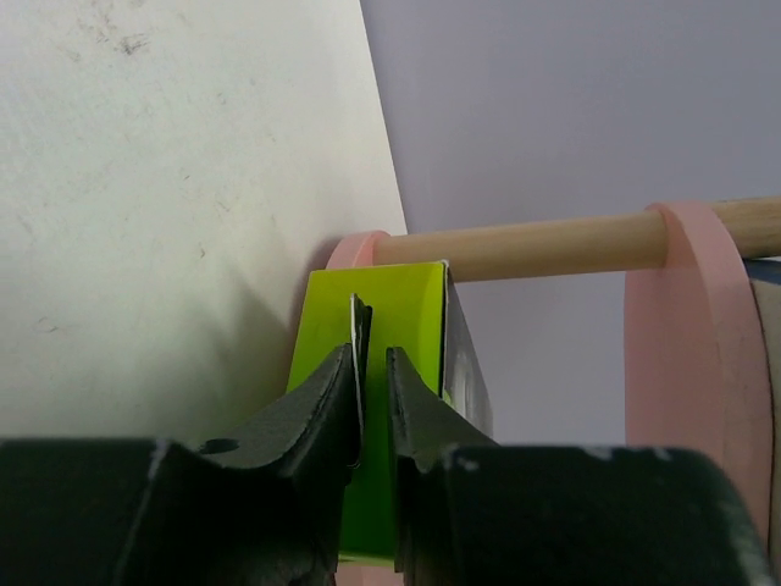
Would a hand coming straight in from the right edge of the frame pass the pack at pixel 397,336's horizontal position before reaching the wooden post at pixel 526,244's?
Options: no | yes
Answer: no
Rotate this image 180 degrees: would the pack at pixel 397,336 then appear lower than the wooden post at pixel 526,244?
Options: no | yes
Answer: no
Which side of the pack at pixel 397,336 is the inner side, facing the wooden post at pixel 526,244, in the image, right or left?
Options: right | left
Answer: right
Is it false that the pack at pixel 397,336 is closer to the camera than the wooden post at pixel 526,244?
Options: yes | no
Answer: no
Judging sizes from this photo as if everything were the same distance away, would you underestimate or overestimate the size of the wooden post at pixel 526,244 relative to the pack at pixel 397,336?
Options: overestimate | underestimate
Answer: underestimate
